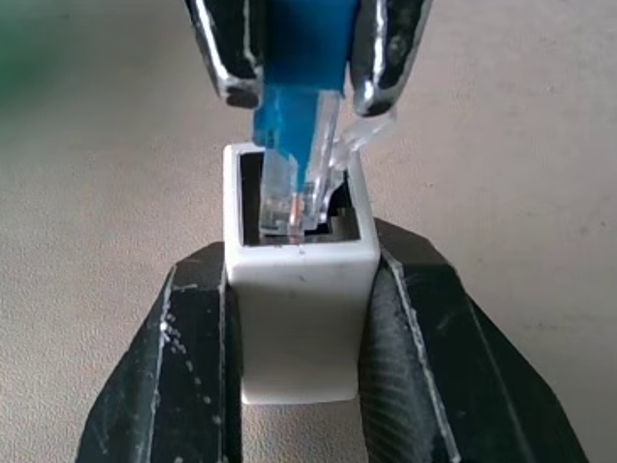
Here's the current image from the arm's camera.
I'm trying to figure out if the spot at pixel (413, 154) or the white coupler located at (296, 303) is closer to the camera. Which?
the white coupler located at (296, 303)
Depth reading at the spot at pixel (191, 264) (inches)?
about 3 in
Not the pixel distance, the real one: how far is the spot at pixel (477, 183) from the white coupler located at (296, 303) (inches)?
about 2 in
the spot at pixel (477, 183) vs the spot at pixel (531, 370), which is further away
the spot at pixel (477, 183)
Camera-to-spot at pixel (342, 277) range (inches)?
about 3 in
